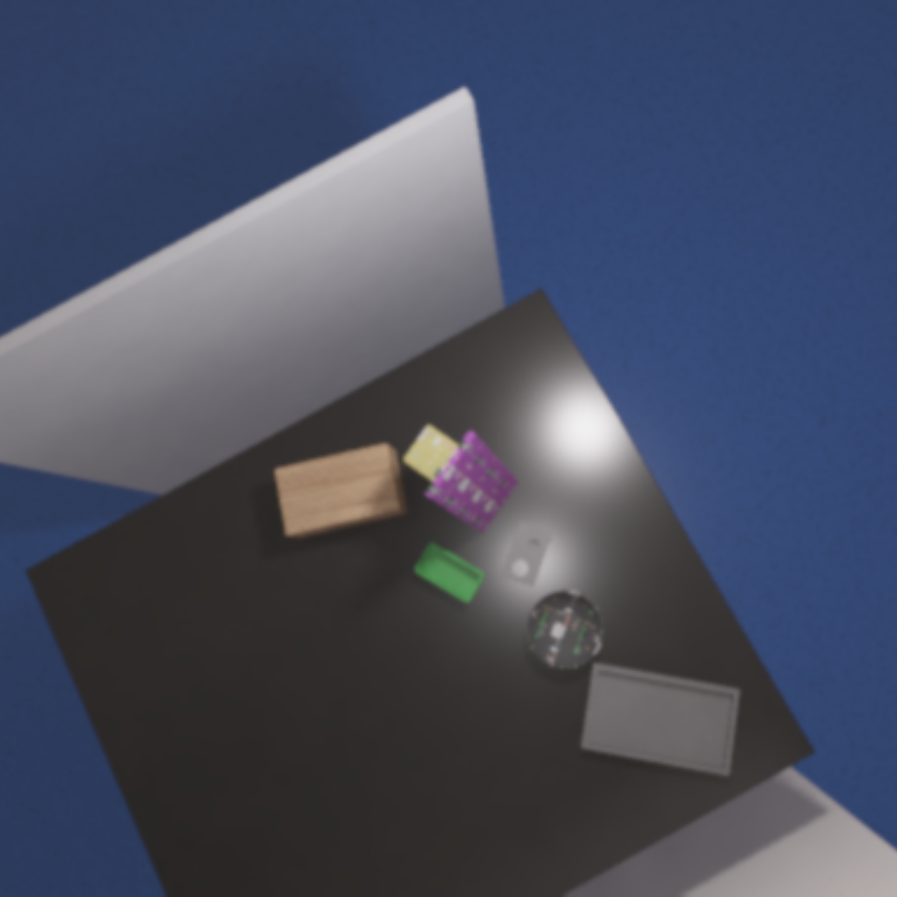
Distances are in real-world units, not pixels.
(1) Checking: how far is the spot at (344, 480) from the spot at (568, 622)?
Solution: ~35.0 centimetres
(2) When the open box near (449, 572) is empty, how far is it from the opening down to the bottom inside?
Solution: ~1.9 centimetres
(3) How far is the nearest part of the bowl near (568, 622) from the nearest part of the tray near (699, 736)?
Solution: ~1.4 centimetres
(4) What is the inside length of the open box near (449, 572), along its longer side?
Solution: ~7.8 centimetres
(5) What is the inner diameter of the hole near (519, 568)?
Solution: ~2.3 centimetres
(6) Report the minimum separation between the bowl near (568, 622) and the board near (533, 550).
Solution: ~2.5 centimetres
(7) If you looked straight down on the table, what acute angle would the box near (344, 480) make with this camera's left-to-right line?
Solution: ~12°
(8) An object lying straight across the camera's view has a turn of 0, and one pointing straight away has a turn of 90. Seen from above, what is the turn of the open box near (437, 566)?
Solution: ~31°
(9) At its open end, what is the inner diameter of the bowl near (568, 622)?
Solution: ~9.5 centimetres
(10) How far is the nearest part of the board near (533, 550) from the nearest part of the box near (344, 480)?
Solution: ~15.0 centimetres
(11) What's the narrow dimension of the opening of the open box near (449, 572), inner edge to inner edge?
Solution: ~3.8 centimetres
